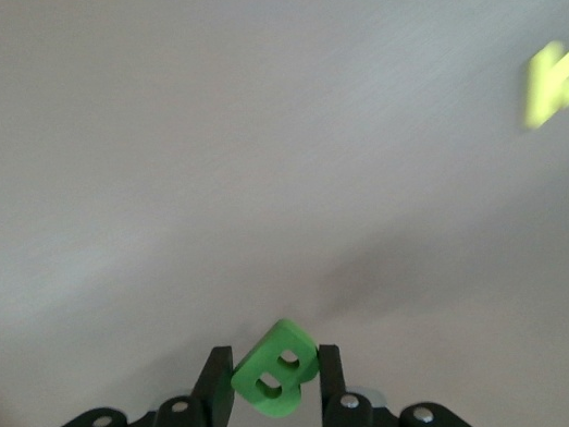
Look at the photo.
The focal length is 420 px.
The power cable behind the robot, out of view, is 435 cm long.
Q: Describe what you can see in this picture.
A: A black two-fingered gripper reaches in from the bottom edge with a green letter B between its fingers. The background is a plain grey surface with soft shadows. Part of a bright yellow piece is visible near the upper right, cut off by the edge of the photo.
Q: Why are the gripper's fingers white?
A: They aren't white; they're black.
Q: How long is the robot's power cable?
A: The power cable is 435 cm long.
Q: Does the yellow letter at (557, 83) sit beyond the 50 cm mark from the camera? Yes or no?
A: No
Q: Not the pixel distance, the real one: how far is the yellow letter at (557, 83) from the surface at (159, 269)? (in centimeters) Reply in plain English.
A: About 21.6 cm.
